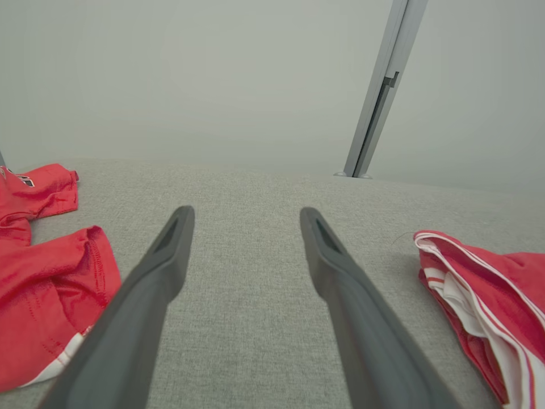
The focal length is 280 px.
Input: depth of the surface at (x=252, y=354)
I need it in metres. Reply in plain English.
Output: The camera sees the surface at (x=252, y=354) at a depth of 0.189m.
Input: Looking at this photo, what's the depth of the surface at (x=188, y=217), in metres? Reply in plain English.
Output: The image puts the surface at (x=188, y=217) at a depth of 0.094m.
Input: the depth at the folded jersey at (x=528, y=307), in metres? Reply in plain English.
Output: The z-distance from the camera to the folded jersey at (x=528, y=307) is 0.208m.
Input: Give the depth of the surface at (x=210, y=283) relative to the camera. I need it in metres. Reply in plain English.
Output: Judging by eye, the surface at (x=210, y=283) is 0.231m from the camera.
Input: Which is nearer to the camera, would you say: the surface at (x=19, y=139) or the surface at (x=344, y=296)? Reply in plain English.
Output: In this photo, of the surface at (x=19, y=139) and the surface at (x=344, y=296), the one closer to the camera is the surface at (x=344, y=296).
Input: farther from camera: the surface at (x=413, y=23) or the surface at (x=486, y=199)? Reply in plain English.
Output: Of the surface at (x=413, y=23) and the surface at (x=486, y=199), the one farther from the camera is the surface at (x=413, y=23).
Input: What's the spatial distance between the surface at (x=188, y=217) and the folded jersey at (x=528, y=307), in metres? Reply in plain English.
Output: Measured point to point, the surface at (x=188, y=217) and the folded jersey at (x=528, y=307) are 0.254m apart.
